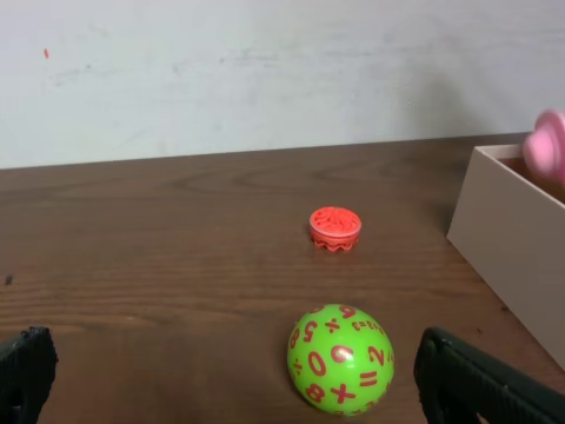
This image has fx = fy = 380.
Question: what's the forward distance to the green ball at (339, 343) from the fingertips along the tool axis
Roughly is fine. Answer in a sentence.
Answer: The approach-axis offset between the TCP and the green ball at (339, 343) is 9 centimetres.

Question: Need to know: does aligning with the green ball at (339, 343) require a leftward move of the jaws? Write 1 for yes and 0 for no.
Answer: 0

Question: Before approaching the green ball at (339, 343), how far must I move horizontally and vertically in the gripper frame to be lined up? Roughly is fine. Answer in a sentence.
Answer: Aligning the claw with the green ball at (339, 343) in the gripper's own frame takes 6 centimetres to the right and 9 centimetres down.

